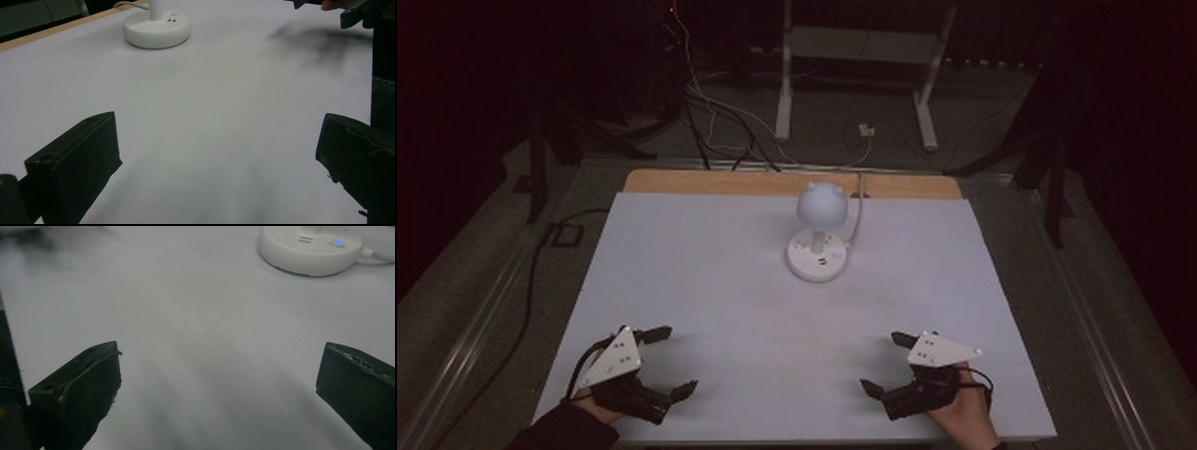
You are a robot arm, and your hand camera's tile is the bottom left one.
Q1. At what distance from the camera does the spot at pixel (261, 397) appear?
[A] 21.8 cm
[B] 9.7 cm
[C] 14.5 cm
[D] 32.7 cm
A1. C

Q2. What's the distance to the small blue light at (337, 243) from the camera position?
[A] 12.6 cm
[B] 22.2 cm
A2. B

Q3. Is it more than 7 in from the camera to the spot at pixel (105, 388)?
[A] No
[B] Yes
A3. A

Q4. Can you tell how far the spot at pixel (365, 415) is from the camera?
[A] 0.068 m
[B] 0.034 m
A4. A

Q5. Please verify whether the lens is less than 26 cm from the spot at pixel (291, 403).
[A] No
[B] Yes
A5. B

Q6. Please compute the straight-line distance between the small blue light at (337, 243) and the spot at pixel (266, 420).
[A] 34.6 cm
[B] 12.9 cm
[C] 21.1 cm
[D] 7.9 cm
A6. C

